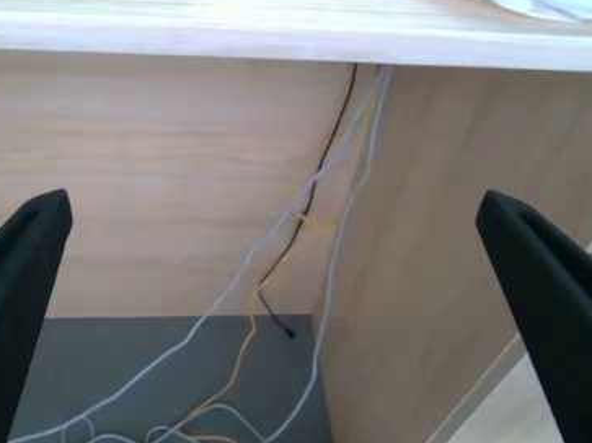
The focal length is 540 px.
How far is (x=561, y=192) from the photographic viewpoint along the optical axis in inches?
17.96

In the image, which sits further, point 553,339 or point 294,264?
point 294,264

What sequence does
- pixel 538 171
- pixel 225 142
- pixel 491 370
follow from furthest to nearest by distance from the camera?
pixel 225 142 > pixel 491 370 > pixel 538 171

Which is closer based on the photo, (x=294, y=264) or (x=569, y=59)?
(x=569, y=59)

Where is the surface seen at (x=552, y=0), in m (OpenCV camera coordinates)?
(0.117, -0.101, 0.259)

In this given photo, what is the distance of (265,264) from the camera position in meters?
1.090

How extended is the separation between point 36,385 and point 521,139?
38.72 inches

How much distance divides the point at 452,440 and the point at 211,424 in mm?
542

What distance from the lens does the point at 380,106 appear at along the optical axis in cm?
80.8

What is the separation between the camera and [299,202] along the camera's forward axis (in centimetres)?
98.2

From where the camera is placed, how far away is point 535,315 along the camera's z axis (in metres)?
0.115

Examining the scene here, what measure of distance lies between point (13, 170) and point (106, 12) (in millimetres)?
709

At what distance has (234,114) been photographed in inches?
32.40

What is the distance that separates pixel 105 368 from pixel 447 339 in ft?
2.398

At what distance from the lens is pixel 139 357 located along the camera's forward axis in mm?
1087

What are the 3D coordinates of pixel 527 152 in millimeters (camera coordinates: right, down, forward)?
(204, -61, 498)

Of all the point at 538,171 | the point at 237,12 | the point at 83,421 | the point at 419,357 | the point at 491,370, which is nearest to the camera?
the point at 237,12

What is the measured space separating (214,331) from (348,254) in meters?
0.374

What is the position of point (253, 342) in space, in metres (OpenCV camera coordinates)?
(-0.095, 0.268, 1.152)

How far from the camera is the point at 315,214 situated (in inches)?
39.06

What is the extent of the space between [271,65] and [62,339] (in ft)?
2.409

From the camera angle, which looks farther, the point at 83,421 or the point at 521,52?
the point at 83,421

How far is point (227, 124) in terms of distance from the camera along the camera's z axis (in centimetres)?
83.3
